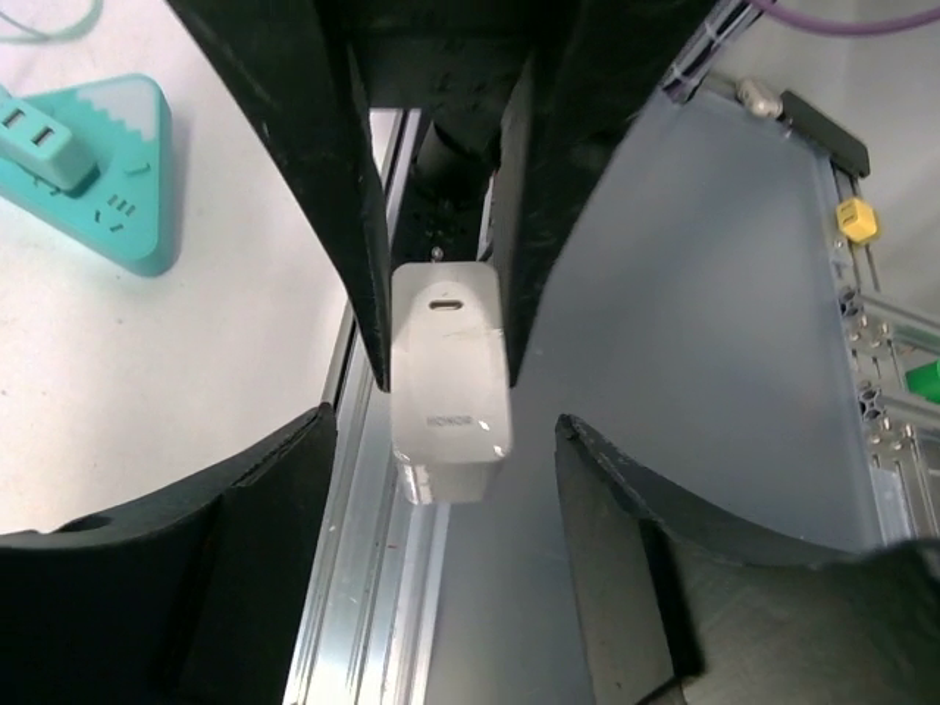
> In an upside-down mirrored copy of this picture, flipped only top to bottom, which half holds the teal charger: right or left? Answer in JSON.
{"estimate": "left"}
> If the gripper always grabs whichever remaining object is closest to the camera, would it grab the teal charger later than the white adapter? Answer in JSON.
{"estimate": "yes"}
> Scanning the photo from top to bottom, which of the white adapter or the teal charger would you reach last? Answer in JSON.
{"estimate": "the white adapter"}
> If the camera image is displayed rotated a half-turn, which side, left or right, would the plug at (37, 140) be on relative to the white adapter? Answer in JSON.
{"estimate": "right"}
> A cursor meant for the plug was placed on the white adapter by mistake. Which direction, as seen in this photo, corrects it: right or left? Answer in JSON.
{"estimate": "left"}
> Swinging the camera to the left, is the teal charger lost from view later or earlier than the middle of the current shot? Answer in JSON.
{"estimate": "later"}
